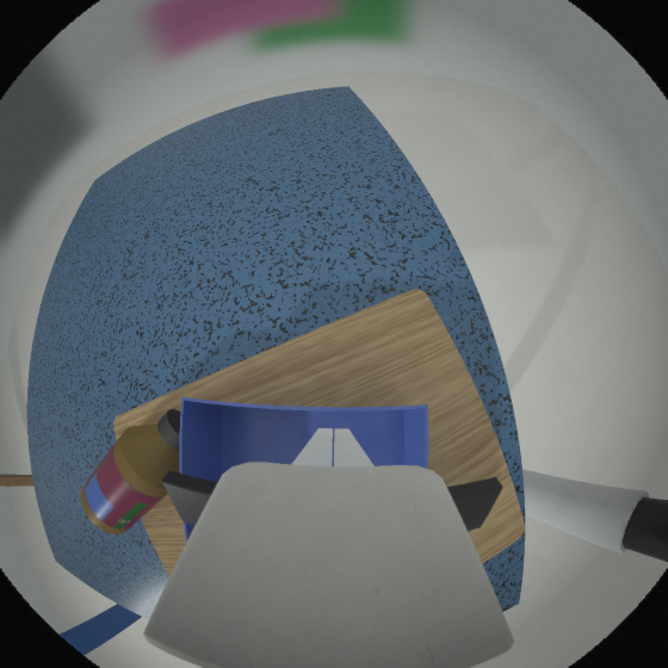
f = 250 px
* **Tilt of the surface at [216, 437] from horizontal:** 88 degrees
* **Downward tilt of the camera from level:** 72 degrees
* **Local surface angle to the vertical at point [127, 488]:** 62 degrees
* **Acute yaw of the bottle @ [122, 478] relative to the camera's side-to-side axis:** 44 degrees
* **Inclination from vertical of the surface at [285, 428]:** 90 degrees
